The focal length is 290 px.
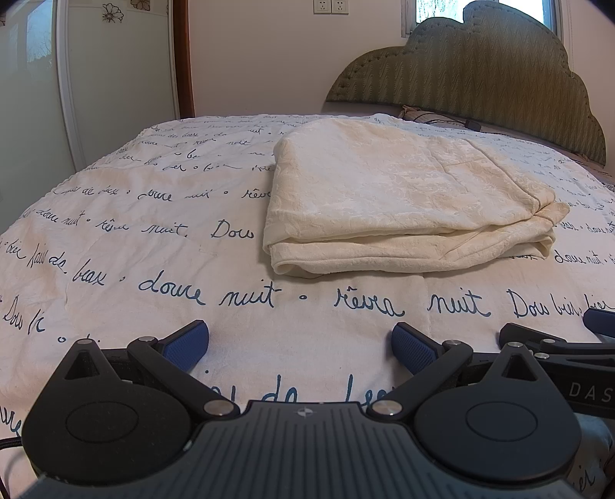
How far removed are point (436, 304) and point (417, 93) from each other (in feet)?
4.784

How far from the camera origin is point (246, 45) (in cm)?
116.8

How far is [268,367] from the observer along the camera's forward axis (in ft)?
0.426

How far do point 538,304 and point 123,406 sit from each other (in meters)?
0.239

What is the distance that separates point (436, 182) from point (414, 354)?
7.58 inches

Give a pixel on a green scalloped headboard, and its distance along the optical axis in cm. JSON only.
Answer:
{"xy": [481, 81], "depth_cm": 109.8}

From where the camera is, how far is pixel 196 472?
0.132ft

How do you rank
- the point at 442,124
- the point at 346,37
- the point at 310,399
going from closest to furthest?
the point at 310,399
the point at 442,124
the point at 346,37

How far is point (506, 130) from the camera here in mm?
1221

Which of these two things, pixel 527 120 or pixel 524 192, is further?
pixel 527 120

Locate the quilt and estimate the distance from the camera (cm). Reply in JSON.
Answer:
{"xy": [154, 250], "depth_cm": 20.1}

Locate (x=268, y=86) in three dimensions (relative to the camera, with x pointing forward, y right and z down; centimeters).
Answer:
(130.5, -18.8, -90.2)

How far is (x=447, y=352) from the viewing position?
86 millimetres

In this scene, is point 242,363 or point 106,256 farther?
point 106,256

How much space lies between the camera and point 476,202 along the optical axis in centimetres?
21.3

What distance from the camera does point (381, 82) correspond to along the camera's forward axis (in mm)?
1212

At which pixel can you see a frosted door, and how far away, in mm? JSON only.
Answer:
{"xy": [115, 88], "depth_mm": 779}

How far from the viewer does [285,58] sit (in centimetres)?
121.0

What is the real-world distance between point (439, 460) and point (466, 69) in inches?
66.05

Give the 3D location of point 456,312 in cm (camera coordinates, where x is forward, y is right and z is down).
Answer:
(15.7, 9.3, 3.3)
